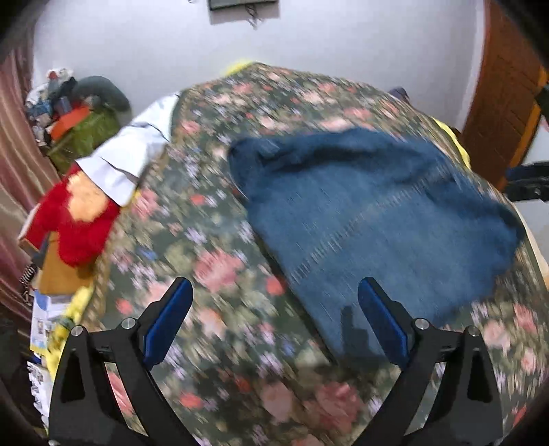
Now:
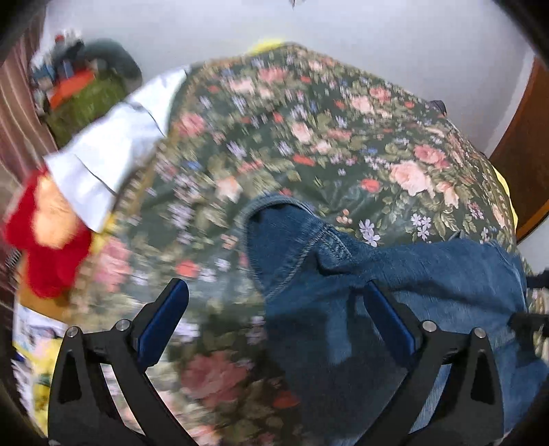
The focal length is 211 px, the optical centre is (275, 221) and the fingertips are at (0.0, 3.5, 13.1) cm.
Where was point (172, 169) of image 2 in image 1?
[181, 154]
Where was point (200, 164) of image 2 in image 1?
[200, 149]
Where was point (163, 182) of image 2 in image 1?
[175, 162]
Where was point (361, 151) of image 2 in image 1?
[307, 123]
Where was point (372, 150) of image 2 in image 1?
[315, 121]
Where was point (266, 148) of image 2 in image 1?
[243, 134]
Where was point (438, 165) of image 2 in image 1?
[361, 117]
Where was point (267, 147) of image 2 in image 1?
[244, 133]
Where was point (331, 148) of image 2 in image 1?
[288, 127]
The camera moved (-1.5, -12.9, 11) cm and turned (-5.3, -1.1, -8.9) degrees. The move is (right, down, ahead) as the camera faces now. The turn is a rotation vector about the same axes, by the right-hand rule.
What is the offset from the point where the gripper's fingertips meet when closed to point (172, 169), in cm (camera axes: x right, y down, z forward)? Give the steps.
Same point in image 1: (181, 154)
Lens distortion: too large to triangulate
Depth: about 26.8 cm
Right of the camera: about -14.6 cm
Down from the camera: about -7.3 cm
From the fingertips = (right, down, depth) - fingertips = (-14.6, -7.3, 26.8) - (0.0, 3.5, 13.1) = (-14.6, -10.8, 13.7) cm
If I closed now, would that point be between the fingertips? no
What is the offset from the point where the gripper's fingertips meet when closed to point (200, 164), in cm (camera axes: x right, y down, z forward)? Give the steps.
Same point in image 1: (200, 149)
Lens distortion: too large to triangulate
Depth: about 27.7 cm
Right of the camera: about -10.5 cm
Down from the camera: about -8.0 cm
From the fingertips = (right, down, depth) - fingertips = (-10.5, -8.0, 27.7) - (0.0, 3.5, 13.1) = (-10.5, -11.5, 14.6) cm
If I closed now, would that point be between the fingertips? no
